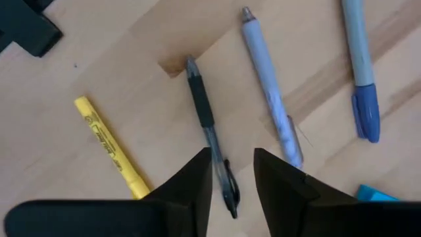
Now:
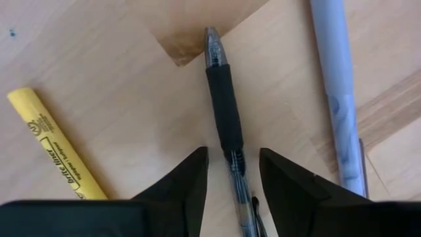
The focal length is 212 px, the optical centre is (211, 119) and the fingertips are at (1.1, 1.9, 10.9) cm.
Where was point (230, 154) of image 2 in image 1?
[206, 129]
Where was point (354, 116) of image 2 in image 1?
[281, 103]
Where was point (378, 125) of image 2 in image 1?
[302, 106]
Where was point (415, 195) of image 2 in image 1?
[336, 152]
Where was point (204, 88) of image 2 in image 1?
[187, 90]
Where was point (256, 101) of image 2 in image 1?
[221, 95]
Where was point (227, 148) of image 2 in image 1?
[205, 126]
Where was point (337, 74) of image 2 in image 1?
[266, 78]
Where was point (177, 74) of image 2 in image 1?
[171, 83]
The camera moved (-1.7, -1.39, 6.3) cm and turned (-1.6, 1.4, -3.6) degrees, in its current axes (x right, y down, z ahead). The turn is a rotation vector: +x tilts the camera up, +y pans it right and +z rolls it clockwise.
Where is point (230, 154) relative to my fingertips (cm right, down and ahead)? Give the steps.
Match in image 1: (206, 129)
Lens distortion: small
Corrected for the turn = (206, 129) rotated by (1.6, -1.4, 3.6) degrees = (200, 123)
Parallax in y = 123 − 154 = -31 px
Pixels from centre = 123 − 119 = 4 px
Depth = (focal length × move down − pixels from centre × move ahead) ÷ parallax = (212 × (-1.39) − 4 × 6.3) ÷ (-31) = (-294.68 − 25.2) ÷ (-31) = -319.88 ÷ (-31) = 10.3 cm
Right of the camera = (x − centre x) × depth ÷ focal length = (230 − 211) × 10.3 ÷ 212 = 0.9 cm
Down from the camera = (y − centre y) × depth ÷ focal length = (154 − 119) × 10.3 ÷ 212 = 1.7 cm
Offset = (right, down, depth) − fingertips = (0.9, 1.7, 10.3) − (1.1, 1.9, 10.9) = (-0.2, -0.2, -0.6) cm
Would the fingertips close on that exact spot? yes
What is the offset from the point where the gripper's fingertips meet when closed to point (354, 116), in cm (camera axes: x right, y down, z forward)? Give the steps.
Match in image 1: (281, 103)
Lens distortion: small
Corrected for the turn = (281, 103) rotated by (1.6, -1.4, 3.6) degrees = (276, 101)
Parallax in x = 276 − 354 = -78 px
Pixels from centre = 276 − 211 = 65 px
Depth = (focal length × move right − pixels from centre × move ahead) ÷ parallax = (212 × (-1.7) − 65 × 6.3) ÷ (-78) = (-360.4 − 409.5) ÷ (-78) = -769.9 ÷ (-78) = 9.9 cm
Right of the camera = (x − centre x) × depth ÷ focal length = (354 − 211) × 9.9 ÷ 212 = 6.7 cm
Down from the camera = (y − centre y) × depth ÷ focal length = (116 − 119) × 9.9 ÷ 212 = -0.1 cm
Offset = (right, down, depth) − fingertips = (6.7, -0.1, 9.9) − (1.1, 1.9, 10.9) = (5.6, -2.0, -1.0) cm
Would the fingertips close on that exact spot? no
